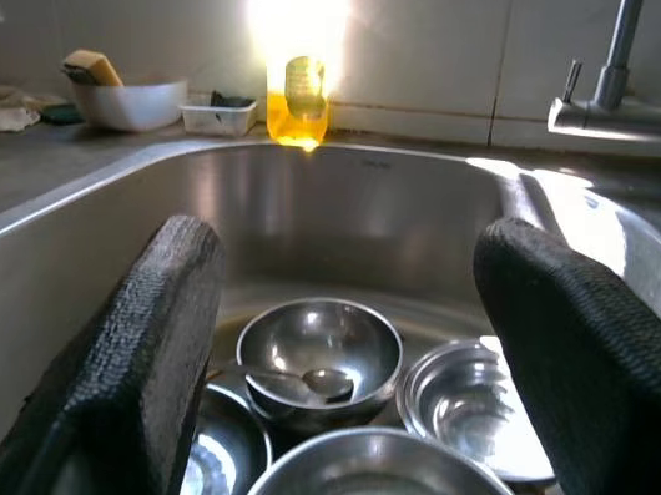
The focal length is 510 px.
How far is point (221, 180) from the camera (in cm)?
55.3
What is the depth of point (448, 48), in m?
0.57
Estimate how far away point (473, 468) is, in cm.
34.7
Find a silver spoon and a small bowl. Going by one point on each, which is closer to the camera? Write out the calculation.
Silver spoon: at (332, 385), depth ≈ 46.2 cm
Small bowl: at (112, 107), depth ≈ 56.5 cm
Compare the depths: 46.2 < 56.5
Closer to the camera: silver spoon
